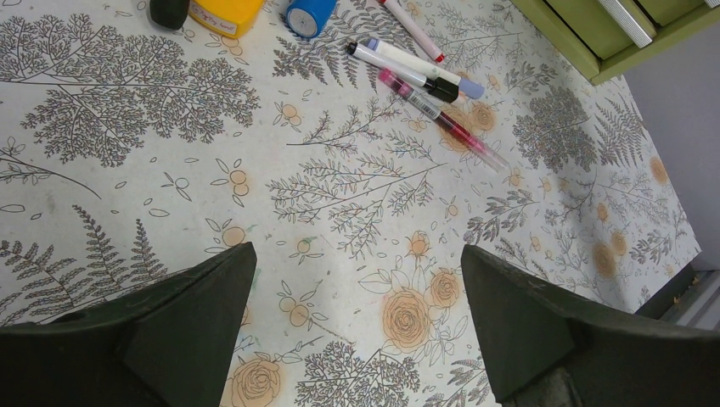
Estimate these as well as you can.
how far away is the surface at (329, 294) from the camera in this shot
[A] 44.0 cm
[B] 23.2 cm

B

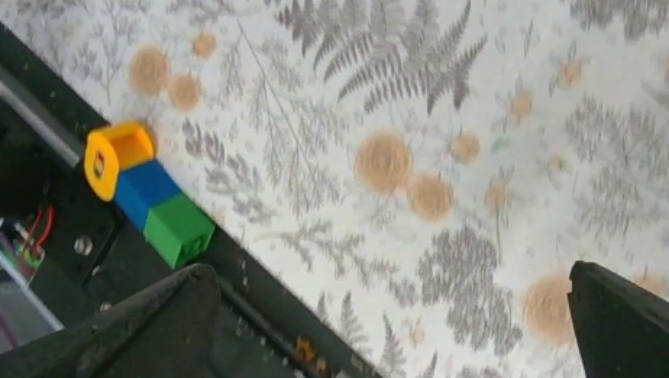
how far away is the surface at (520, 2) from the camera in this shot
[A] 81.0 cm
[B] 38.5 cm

B

